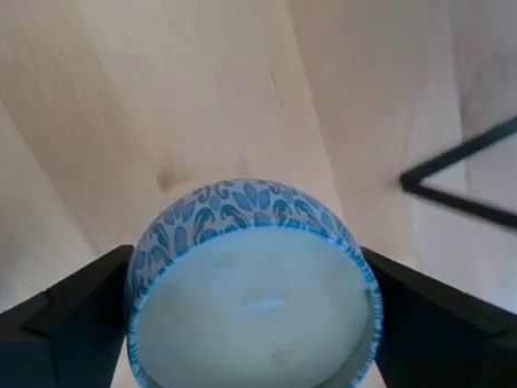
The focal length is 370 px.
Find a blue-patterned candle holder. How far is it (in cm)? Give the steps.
Pixel: (255, 322)
Opposite edges: (125, 292), (379, 291)
Apparent size = √((379 - 125)² + (292 - 291)²) = 254 px
Physical size ≈ 5.7 cm
Distance from the camera = focal length · physical size / apparent size = 370 · 5.7 / 254 = 8.3 cm
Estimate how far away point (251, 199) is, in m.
0.082
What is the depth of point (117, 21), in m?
0.164
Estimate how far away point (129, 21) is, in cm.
16.5
